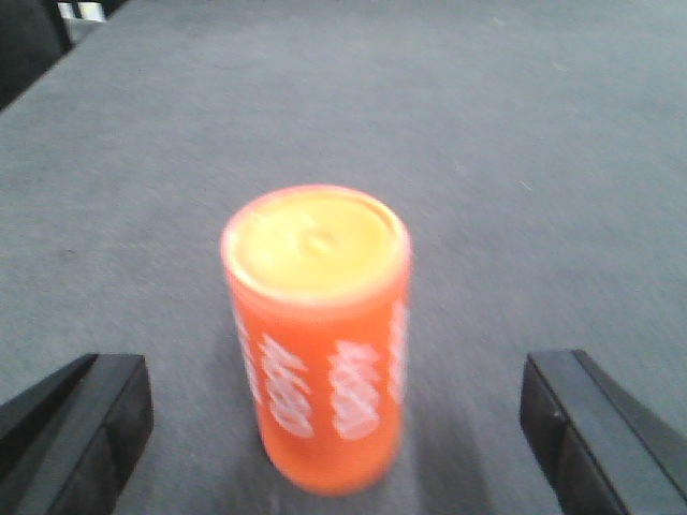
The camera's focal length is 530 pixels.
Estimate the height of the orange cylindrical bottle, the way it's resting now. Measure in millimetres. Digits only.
80
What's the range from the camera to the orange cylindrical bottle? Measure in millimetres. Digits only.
117
